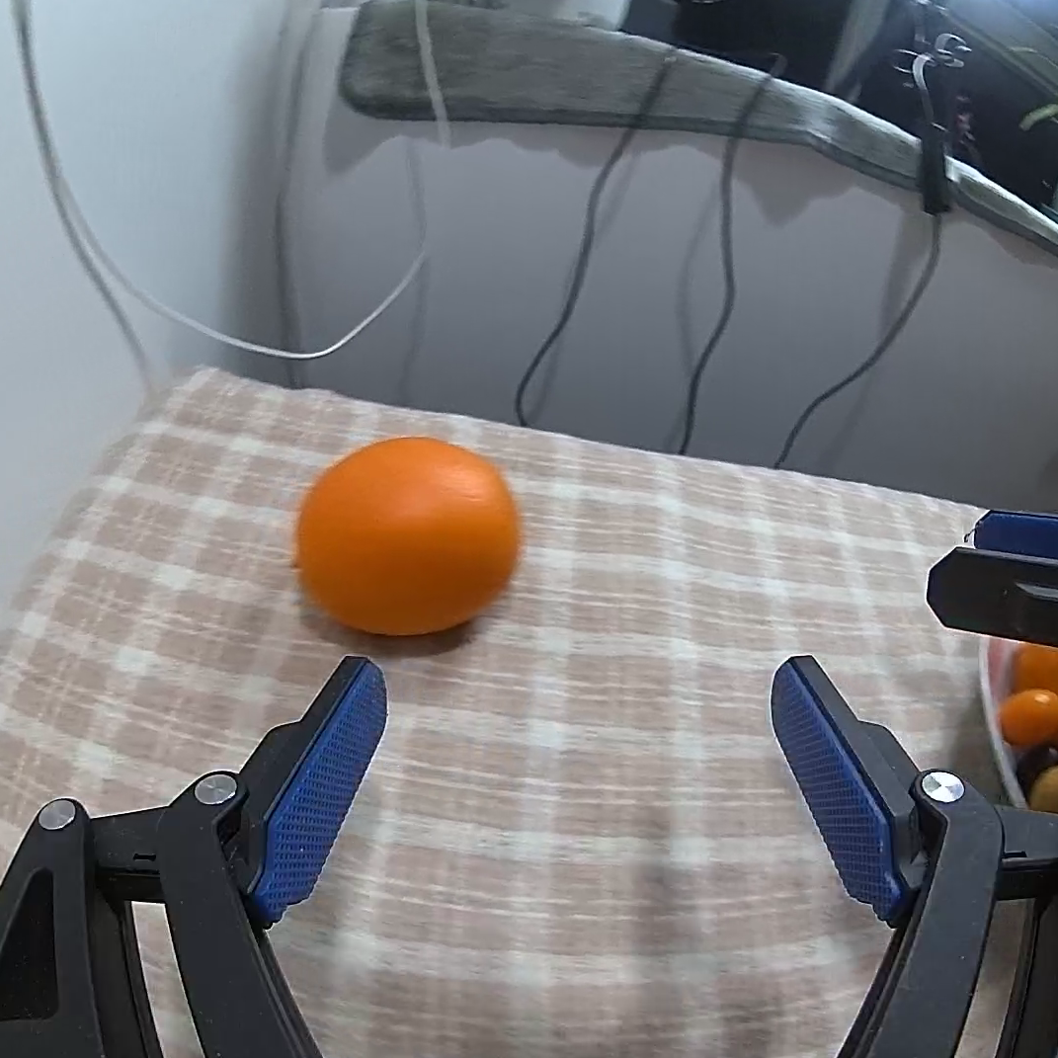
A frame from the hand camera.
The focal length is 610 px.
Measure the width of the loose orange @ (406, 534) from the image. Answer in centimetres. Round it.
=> 7 cm.
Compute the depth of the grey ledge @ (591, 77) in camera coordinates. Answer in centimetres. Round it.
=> 32 cm.
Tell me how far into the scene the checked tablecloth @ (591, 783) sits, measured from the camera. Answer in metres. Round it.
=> 0.18 m.
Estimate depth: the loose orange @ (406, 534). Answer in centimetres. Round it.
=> 17 cm.
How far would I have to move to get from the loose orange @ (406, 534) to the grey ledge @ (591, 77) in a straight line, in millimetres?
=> 320 mm.
